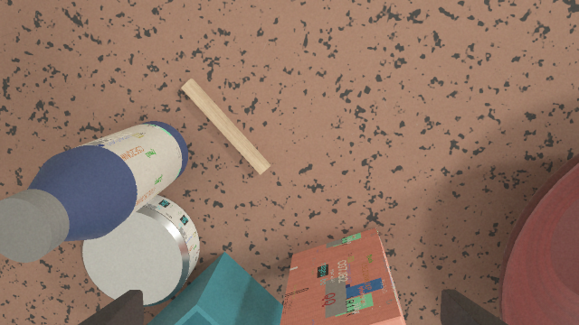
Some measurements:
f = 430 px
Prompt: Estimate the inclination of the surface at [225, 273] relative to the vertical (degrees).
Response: 0°

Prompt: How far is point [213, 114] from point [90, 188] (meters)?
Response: 0.123 m

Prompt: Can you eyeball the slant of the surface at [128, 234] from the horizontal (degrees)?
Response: 0°

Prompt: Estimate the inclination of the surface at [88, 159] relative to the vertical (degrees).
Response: 21°

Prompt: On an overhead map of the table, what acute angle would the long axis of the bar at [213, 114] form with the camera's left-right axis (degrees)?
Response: 48°

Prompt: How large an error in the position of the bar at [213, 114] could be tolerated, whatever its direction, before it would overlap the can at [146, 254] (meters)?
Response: 0.067 m

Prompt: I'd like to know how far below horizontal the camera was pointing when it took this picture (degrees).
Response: 75°

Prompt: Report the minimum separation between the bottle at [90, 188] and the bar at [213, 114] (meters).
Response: 0.027 m

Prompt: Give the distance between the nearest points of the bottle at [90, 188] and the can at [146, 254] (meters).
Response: 0.007 m

